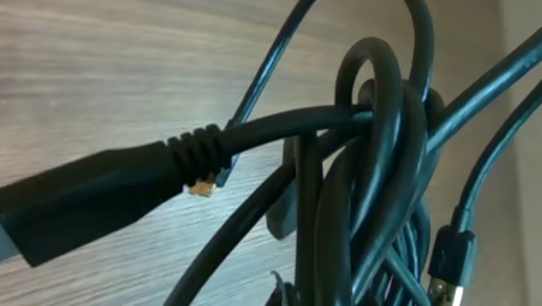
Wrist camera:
The actual distance between point (79, 272) and point (204, 237) is close to 73 mm.
The actual distance between point (130, 176) and point (367, 247) is close to 47 mm.
The actual distance between point (24, 150) and point (460, 271) is close to 189 mm.
